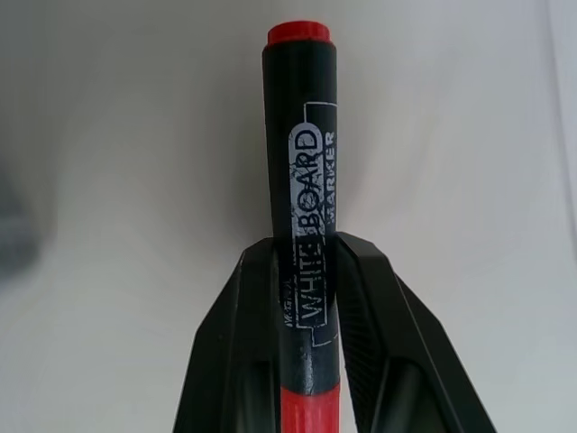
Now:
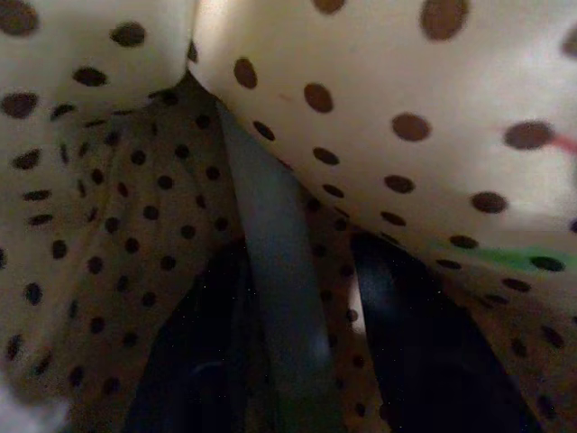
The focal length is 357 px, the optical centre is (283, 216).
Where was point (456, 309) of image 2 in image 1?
on the gripper
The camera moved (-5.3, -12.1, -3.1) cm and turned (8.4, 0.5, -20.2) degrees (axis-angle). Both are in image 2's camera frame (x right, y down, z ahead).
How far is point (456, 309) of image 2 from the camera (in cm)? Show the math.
Match in image 1: it moves with the camera, so can't triangulate
Depth by eye ≈ 6.7 cm
